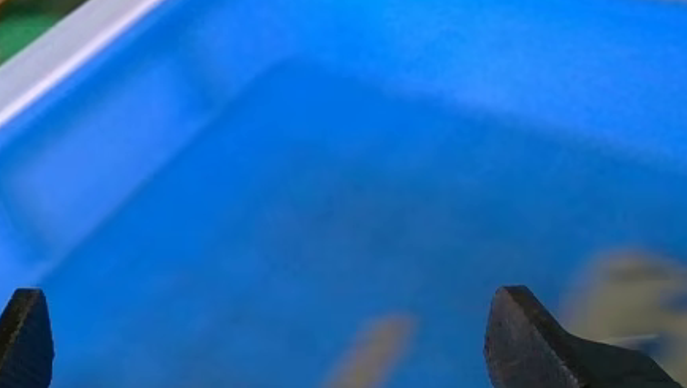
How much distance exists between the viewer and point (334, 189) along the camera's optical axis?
0.378 m

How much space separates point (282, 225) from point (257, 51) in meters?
0.145

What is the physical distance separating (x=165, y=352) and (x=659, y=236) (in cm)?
22.7

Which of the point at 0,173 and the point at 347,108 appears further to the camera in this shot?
the point at 347,108

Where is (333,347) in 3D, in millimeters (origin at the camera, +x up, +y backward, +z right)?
(-68, -304, -5)

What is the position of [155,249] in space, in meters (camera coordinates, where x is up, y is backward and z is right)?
(-0.029, -0.361, -0.101)

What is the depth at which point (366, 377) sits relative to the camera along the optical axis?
29.1 cm

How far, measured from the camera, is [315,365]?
0.298 meters

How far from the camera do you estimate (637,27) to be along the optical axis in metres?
0.332

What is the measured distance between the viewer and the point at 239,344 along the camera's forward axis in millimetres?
310

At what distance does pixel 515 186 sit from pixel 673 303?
0.092 metres

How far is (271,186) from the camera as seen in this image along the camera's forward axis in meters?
0.386

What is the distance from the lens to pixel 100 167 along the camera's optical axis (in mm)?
373

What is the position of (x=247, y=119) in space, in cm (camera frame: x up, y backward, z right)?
(4.6, -43.3, -6.1)

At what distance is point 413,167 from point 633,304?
0.420 ft

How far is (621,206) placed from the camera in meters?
0.345

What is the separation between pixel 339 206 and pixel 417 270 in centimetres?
5.9

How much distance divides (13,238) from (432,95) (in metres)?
0.248

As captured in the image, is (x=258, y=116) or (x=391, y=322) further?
(x=258, y=116)

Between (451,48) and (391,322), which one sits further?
(451,48)

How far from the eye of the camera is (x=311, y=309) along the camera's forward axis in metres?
0.321
